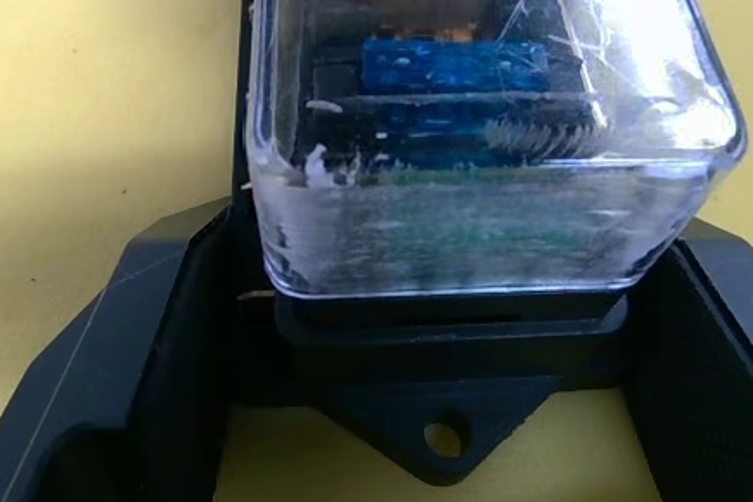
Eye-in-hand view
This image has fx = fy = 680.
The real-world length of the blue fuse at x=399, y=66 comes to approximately 0.017 metres.
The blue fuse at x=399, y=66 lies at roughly 0.063 metres from the camera.
